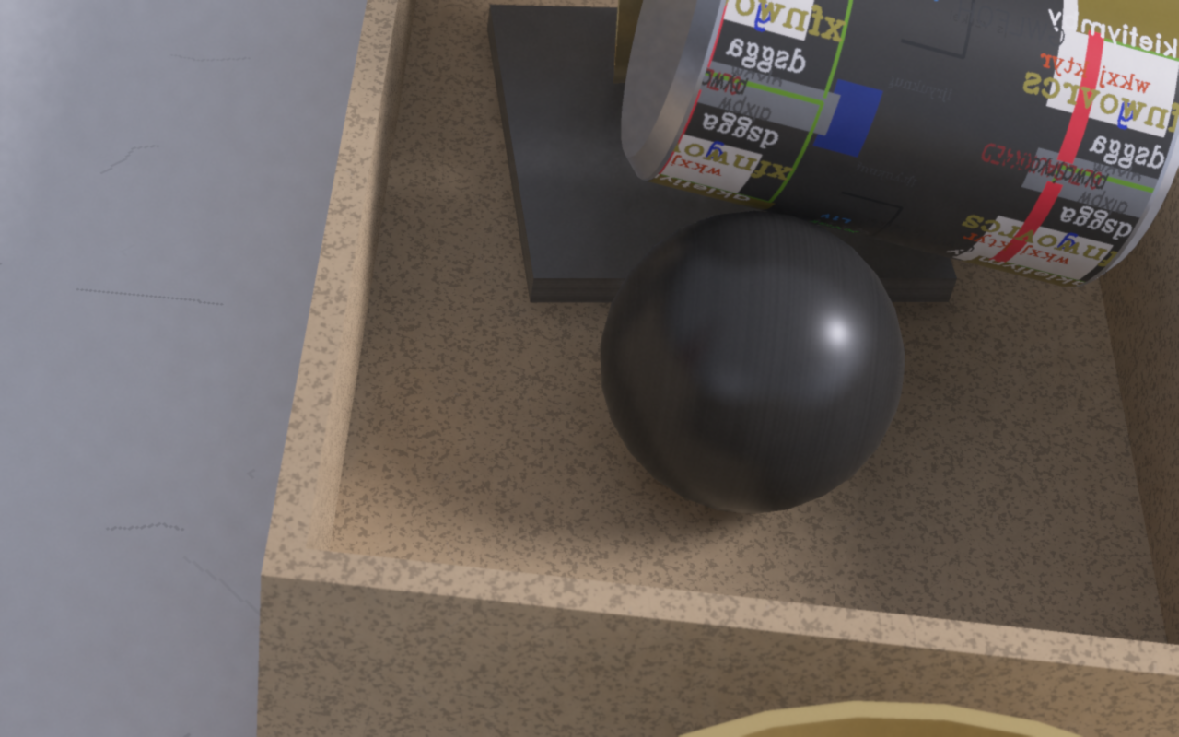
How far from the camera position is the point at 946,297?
53.3 centimetres

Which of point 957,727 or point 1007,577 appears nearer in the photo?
point 957,727

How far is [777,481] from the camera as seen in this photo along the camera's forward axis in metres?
0.44

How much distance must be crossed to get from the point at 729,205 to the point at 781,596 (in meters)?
0.12

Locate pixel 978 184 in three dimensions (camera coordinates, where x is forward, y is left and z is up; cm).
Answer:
(44.3, -8.2, 3.9)

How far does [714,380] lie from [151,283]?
15.3 cm

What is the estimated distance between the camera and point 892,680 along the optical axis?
1.226ft

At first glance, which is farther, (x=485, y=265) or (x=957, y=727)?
(x=485, y=265)

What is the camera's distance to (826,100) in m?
0.43

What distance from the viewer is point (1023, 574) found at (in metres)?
0.47

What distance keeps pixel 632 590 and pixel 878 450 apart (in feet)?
0.47

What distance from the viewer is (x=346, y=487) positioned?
46.7 cm

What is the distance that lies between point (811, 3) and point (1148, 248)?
0.13 meters

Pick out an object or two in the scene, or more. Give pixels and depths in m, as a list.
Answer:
- ball (752,362): 0.430 m

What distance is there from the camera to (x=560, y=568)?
45.9 cm

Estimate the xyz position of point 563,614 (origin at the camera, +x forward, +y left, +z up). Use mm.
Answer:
(363, 5, -43)

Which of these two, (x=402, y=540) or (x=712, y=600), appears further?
(x=402, y=540)

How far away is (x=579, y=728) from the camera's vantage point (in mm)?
388
